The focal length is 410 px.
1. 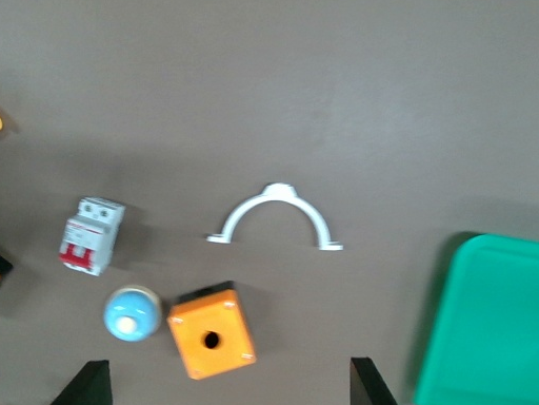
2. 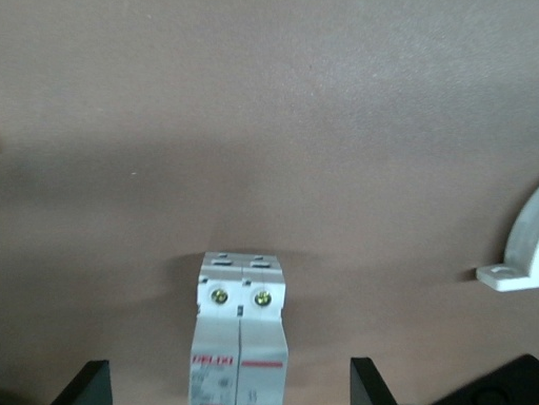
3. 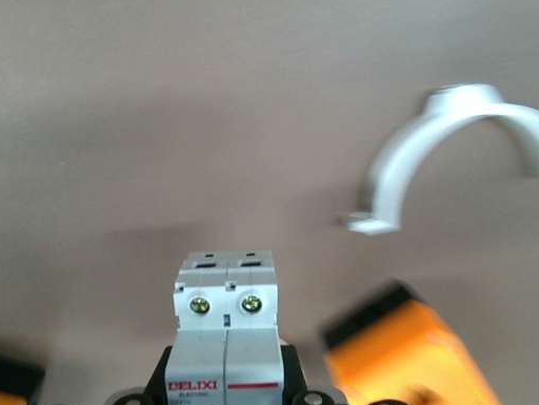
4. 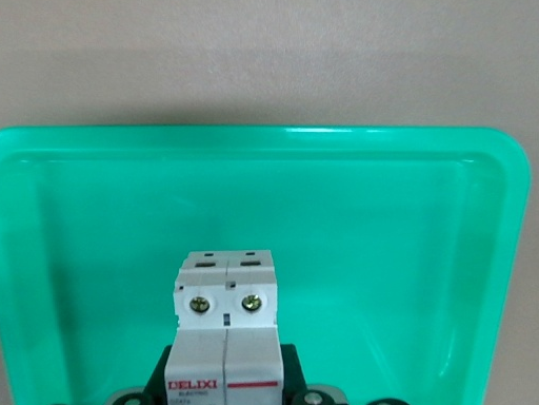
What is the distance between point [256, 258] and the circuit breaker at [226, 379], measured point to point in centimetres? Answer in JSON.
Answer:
{"answer_cm": 5.9}
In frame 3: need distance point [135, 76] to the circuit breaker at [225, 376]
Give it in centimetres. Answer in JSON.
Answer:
{"answer_cm": 17.6}
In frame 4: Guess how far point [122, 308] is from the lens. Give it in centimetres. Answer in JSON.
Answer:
{"answer_cm": 27.8}
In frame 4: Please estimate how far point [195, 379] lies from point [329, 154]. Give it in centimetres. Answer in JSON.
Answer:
{"answer_cm": 16.9}
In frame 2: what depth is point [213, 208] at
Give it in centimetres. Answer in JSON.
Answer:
{"answer_cm": 19.8}
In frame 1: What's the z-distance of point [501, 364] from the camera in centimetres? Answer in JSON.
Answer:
{"answer_cm": 53.0}
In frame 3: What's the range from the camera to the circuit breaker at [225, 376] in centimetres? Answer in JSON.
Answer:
{"answer_cm": 12.1}
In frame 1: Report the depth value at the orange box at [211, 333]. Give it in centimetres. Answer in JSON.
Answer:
{"answer_cm": 44.5}
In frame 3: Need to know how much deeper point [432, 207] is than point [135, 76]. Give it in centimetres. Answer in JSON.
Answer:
{"answer_cm": 4.3}
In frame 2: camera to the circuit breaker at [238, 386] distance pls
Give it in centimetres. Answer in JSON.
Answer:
{"answer_cm": 14.7}
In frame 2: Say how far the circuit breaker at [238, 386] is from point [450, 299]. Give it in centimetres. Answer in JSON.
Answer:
{"answer_cm": 12.8}
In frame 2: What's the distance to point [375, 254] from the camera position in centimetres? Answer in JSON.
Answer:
{"answer_cm": 20.8}
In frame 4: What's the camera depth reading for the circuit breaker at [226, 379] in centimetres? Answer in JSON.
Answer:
{"answer_cm": 12.1}
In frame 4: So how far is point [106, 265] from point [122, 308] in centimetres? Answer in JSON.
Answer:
{"answer_cm": 3.4}
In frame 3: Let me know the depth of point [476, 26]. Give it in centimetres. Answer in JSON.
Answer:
{"answer_cm": 23.9}
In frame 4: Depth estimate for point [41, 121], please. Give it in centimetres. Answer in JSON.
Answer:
{"answer_cm": 24.2}
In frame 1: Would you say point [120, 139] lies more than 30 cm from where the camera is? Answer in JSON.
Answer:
{"answer": true}
